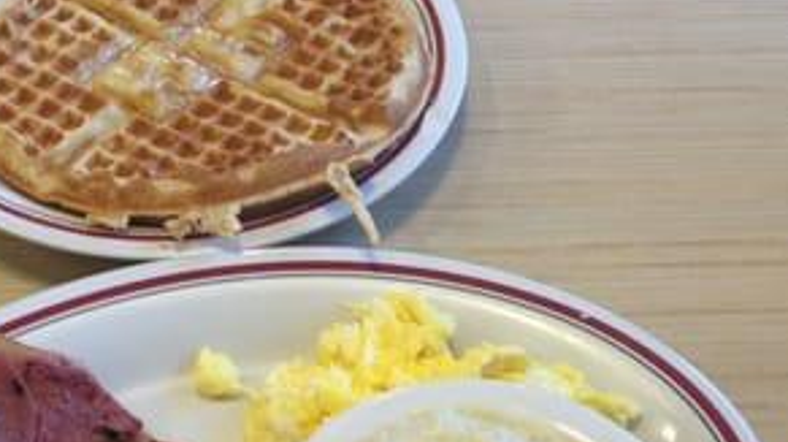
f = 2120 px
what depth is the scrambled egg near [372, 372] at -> 0.667 m.
